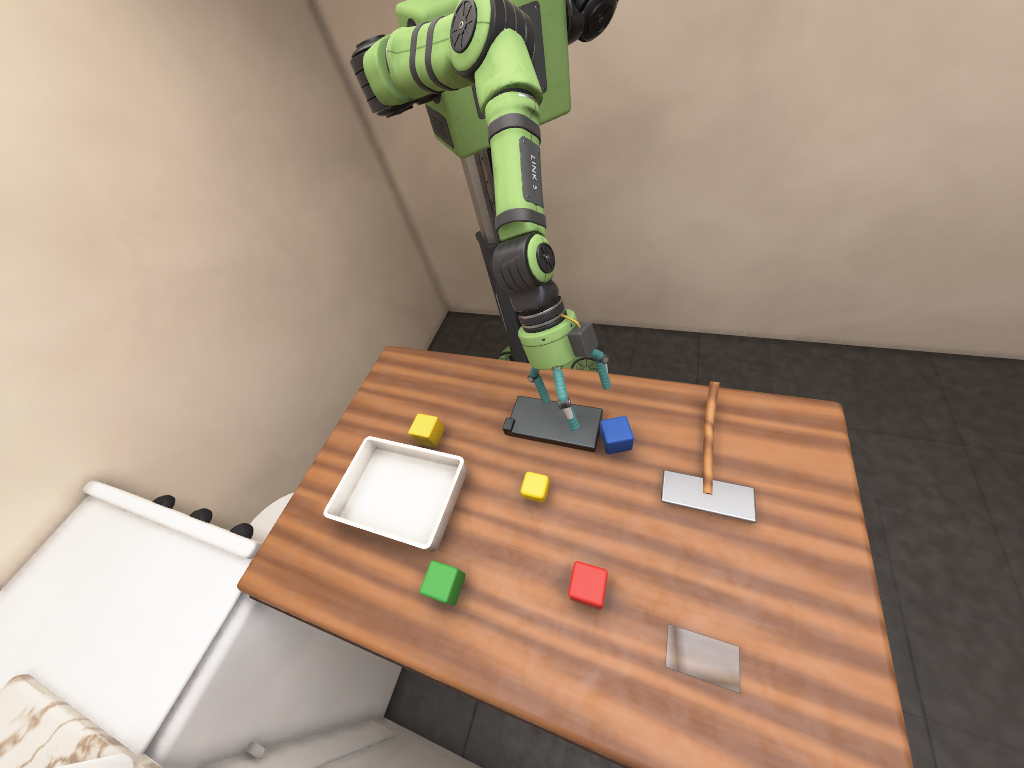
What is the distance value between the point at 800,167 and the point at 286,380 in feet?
6.212

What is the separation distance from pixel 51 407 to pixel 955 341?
2.933 m

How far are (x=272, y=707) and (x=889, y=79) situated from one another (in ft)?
7.025

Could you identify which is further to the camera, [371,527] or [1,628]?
[1,628]

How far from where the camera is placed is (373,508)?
2.349ft

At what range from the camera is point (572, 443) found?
2.301 feet

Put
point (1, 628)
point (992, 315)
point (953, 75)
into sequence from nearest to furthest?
point (1, 628)
point (953, 75)
point (992, 315)

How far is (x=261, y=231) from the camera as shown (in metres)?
1.188

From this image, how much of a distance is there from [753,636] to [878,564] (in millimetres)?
1150

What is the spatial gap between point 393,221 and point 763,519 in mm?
1811

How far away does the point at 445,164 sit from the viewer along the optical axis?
1564 mm

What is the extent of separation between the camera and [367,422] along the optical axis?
0.845 m

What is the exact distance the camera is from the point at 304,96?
1262 millimetres

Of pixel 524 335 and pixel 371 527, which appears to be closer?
pixel 524 335

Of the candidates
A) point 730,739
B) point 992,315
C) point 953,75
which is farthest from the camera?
point 992,315

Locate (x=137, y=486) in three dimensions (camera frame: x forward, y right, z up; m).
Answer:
(0.977, -0.985, -0.270)

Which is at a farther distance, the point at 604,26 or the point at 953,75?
the point at 953,75

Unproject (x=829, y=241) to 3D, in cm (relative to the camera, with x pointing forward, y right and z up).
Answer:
(136.4, 116.6, 52.3)

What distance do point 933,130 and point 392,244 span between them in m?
1.909

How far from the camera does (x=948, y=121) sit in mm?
1026

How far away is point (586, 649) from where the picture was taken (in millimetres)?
530

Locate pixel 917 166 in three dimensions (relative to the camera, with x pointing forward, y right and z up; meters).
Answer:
(1.122, 1.225, 0.657)

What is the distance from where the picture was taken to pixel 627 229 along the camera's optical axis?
1558mm
